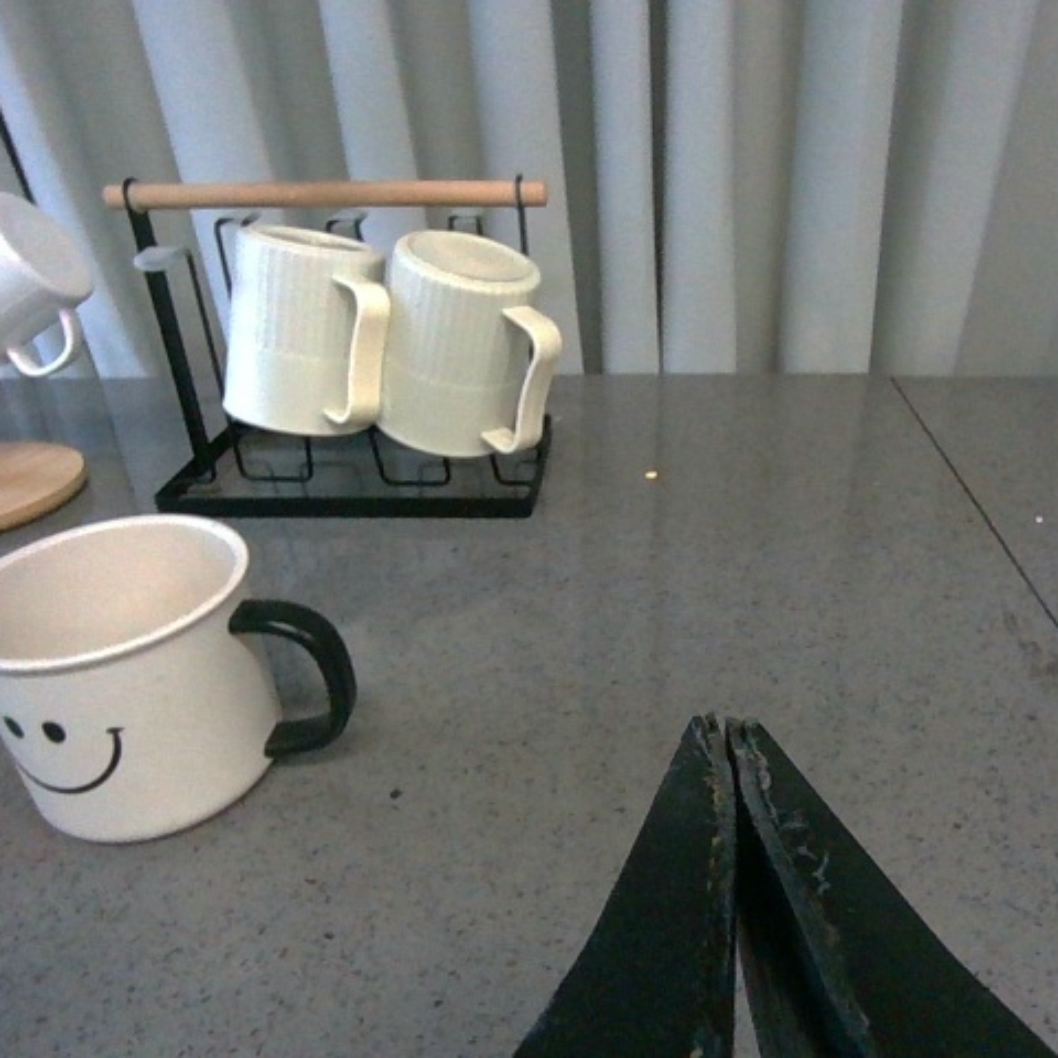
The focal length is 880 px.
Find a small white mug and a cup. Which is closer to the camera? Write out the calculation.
Small white mug: at (307, 320), depth ≈ 45.0 cm
Cup: at (170, 662), depth ≈ 28.2 cm
Depths: 28.2 < 45.0
Closer: cup
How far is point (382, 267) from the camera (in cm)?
47.4
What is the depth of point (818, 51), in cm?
62.7
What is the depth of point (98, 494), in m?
0.558
